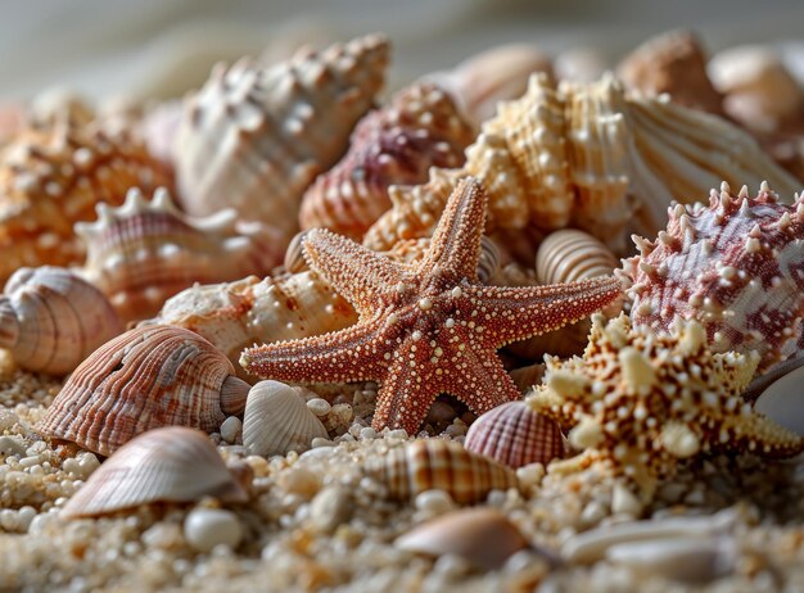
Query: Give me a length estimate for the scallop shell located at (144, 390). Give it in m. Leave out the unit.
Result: 0.043
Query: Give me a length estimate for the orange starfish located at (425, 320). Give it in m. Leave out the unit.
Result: 0.082
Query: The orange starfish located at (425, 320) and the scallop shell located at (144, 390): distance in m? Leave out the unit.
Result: 0.061
